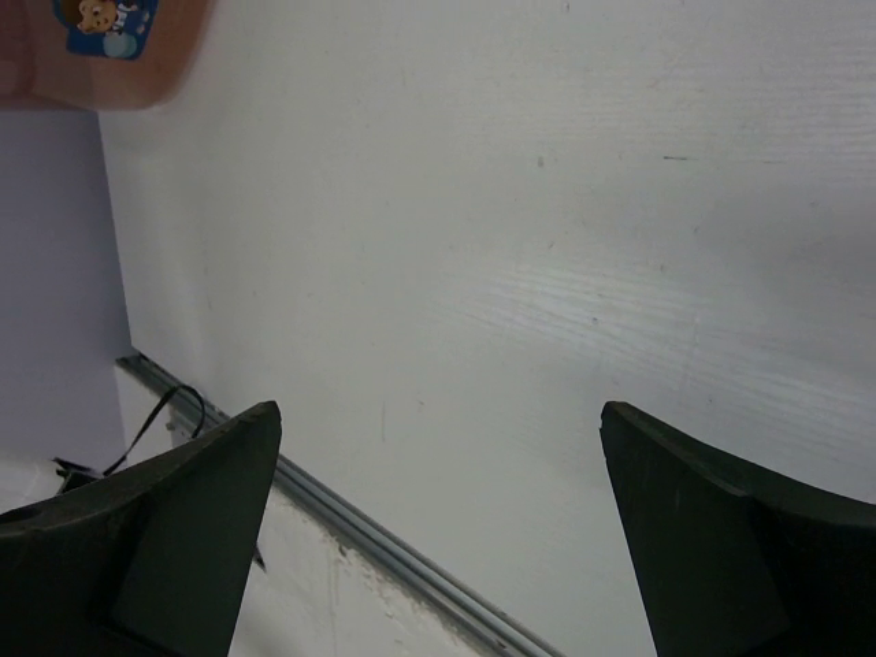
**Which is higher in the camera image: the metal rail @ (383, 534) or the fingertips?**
the fingertips

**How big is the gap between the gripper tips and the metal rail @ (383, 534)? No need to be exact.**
about 28 centimeters

